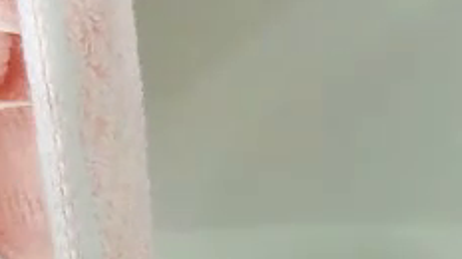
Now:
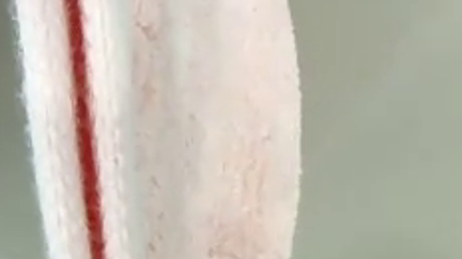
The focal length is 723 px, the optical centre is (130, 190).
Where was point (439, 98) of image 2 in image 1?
[317, 76]
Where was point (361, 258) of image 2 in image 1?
[244, 240]
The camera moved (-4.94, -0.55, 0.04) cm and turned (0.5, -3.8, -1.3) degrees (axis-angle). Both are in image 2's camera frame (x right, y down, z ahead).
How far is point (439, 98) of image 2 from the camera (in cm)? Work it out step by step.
Same point in image 1: (317, 76)
Lens distortion: too large to triangulate
Estimated depth ≈ 43.6 cm
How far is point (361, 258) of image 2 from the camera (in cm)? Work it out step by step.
Same point in image 1: (244, 240)
Lens distortion: too large to triangulate
Estimated depth ≈ 47.4 cm
